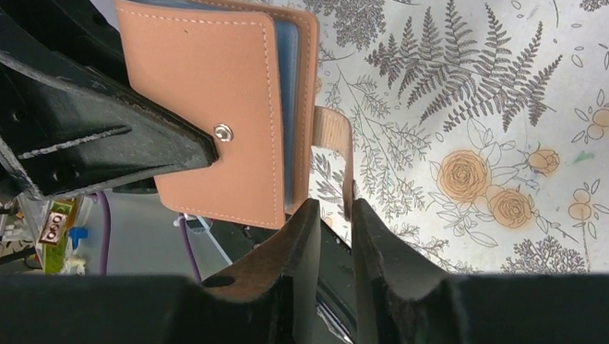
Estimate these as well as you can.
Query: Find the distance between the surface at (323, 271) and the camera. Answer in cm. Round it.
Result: 38
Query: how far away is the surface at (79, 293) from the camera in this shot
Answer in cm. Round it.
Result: 4
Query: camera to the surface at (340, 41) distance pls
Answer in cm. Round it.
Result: 37
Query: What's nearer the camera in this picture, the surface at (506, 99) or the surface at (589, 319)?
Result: surface at (589, 319)
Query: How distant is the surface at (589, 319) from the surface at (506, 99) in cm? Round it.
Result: 28
